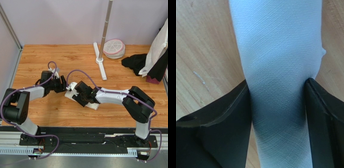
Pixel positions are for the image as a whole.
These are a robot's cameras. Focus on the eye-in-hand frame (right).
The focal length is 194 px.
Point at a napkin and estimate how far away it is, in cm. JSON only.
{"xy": [274, 20], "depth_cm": 11.0}
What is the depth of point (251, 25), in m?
0.111
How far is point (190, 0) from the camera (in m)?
0.131
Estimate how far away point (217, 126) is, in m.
0.067
